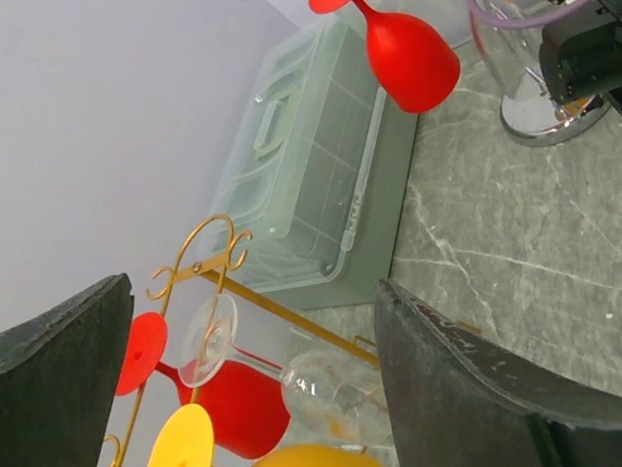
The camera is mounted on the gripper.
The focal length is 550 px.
Query: Find the distance between pixel x=506, y=427 and the camera.
a. 4.9 inches
b. 2.7 inches
Result: b.
Query: From this vantage point, how far off is pixel x=285, y=72?
a. 32.8 inches
b. 96.1 inches
c. 164.5 inches
d. 56.1 inches
Result: a.
Query: At what distance from the camera does pixel x=211, y=8 appear?
a. 7.8 inches
b. 35.3 inches
c. 12.9 inches
d. 21.3 inches
Result: b.
Query: How far away from the viewer does pixel x=535, y=82 sit?
a. 47.3 inches
b. 27.5 inches
Result: b.
Query: I'd like the distance from the camera to pixel x=377, y=136.
a. 15.9 inches
b. 30.7 inches
Result: b.
Query: camera to pixel x=337, y=120 distance pls
a. 55.2 inches
b. 29.5 inches
Result: b.
